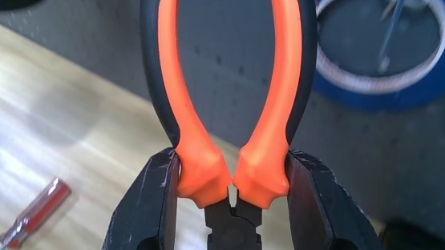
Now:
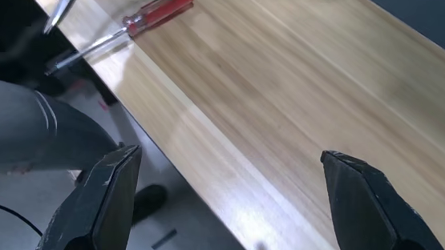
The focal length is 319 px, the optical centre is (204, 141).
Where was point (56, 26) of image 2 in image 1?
out of view
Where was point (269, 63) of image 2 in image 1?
hidden
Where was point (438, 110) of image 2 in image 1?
hidden
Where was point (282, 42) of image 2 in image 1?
hidden
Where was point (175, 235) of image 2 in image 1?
out of view
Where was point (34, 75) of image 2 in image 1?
out of view
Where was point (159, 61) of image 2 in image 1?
out of view
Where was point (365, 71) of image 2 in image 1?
hidden
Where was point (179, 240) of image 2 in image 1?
out of view
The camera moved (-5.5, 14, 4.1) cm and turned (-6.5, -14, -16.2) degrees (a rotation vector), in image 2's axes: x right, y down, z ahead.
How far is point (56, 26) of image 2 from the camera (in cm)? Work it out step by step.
Match in image 1: out of view, so can't triangulate
Depth ≈ 36.8 cm
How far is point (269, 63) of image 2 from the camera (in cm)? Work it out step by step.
Match in image 1: hidden, so can't triangulate
Depth ≈ 32.9 cm
